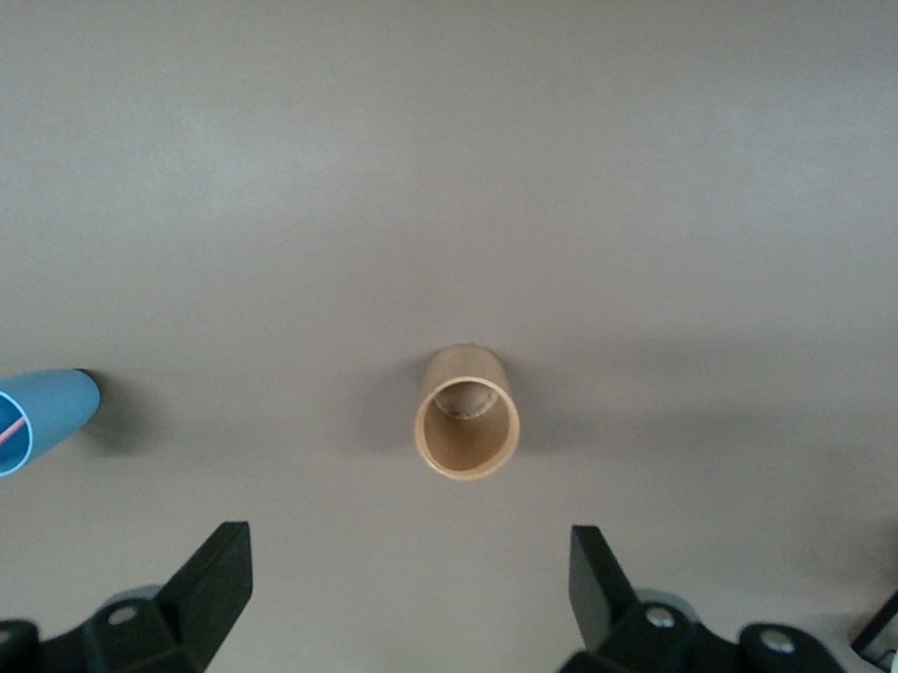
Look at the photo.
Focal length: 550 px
- the cup at <45, 417> lateral side: left
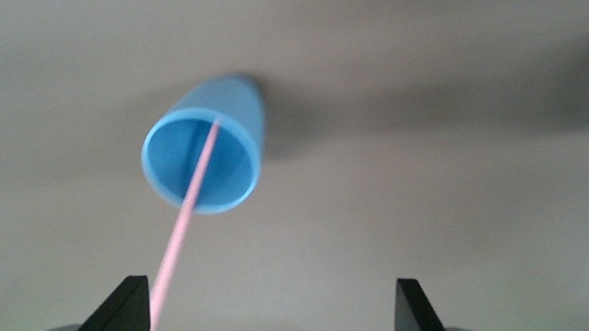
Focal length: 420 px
- the blue cup at <231, 171> lateral side: left
